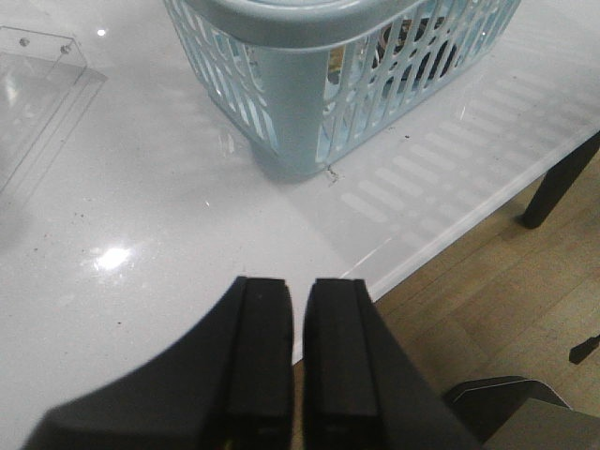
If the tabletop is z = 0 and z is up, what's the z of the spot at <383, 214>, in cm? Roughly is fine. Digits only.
0
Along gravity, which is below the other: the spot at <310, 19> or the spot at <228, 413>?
spot at <310, 19>
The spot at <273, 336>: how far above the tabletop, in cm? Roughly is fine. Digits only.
23
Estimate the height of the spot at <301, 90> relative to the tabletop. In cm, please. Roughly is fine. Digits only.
12
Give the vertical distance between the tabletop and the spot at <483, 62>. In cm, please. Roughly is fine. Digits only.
0
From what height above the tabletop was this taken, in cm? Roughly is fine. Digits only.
32
